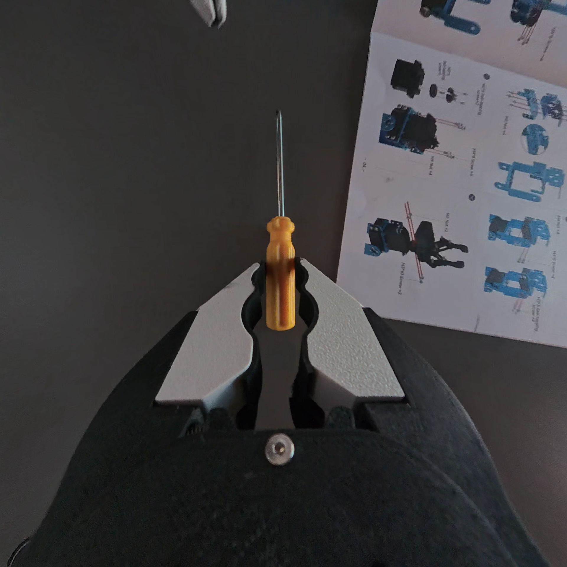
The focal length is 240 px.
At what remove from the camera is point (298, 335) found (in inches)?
6.14

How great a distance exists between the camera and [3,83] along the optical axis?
145 millimetres

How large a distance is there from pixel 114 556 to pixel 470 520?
5.9 cm

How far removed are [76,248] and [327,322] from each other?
0.509ft

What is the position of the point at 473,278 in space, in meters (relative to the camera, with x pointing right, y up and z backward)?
(0.139, 0.004, -0.174)

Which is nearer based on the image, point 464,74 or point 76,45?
point 76,45

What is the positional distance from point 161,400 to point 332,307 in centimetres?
6.5

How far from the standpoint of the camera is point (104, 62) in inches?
6.03

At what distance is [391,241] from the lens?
0.17 m

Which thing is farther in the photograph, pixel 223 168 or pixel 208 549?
pixel 223 168

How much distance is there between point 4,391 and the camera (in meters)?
0.13

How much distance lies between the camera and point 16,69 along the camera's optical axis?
0.15m

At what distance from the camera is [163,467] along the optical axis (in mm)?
47

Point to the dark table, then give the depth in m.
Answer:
[122, 153], 0.151 m

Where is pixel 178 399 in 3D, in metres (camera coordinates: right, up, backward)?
(-0.028, -0.031, -0.064)

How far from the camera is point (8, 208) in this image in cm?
14.0

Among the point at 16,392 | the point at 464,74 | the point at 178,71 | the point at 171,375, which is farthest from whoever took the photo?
the point at 464,74

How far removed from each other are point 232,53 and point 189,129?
0.06 meters
